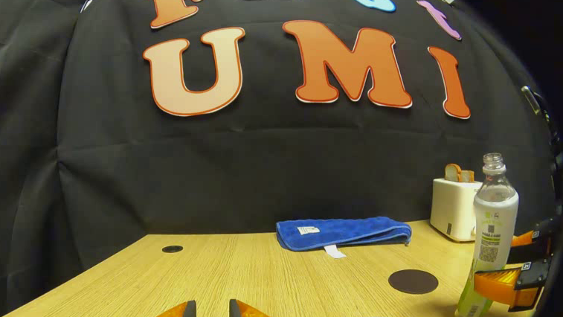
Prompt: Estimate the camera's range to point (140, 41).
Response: 589 millimeters

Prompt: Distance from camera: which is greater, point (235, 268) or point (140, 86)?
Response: Point (140, 86)

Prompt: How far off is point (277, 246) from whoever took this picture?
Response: 561 millimeters

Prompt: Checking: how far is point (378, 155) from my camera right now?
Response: 659 millimeters

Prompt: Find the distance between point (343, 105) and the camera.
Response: 646 millimeters

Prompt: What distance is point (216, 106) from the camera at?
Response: 631 millimeters

